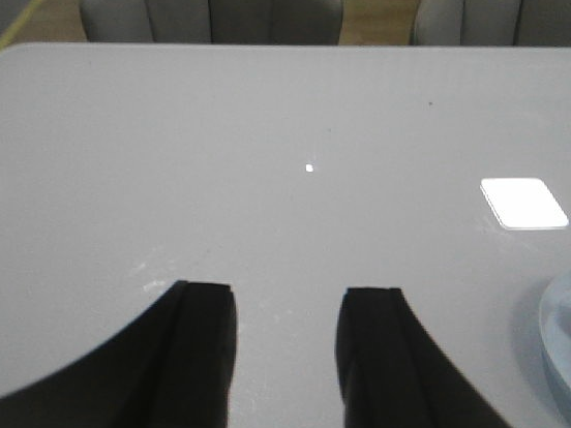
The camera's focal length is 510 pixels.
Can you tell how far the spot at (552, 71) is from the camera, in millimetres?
Roughly 809 millimetres
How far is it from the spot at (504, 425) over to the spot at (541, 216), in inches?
Roughly 20.6 inches
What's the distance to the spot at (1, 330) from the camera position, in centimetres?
Roughly 41.8 centimetres
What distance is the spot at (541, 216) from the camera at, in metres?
Roughly 0.540 metres
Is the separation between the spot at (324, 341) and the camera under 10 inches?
No
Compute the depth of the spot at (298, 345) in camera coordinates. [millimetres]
Roughly 412 millimetres
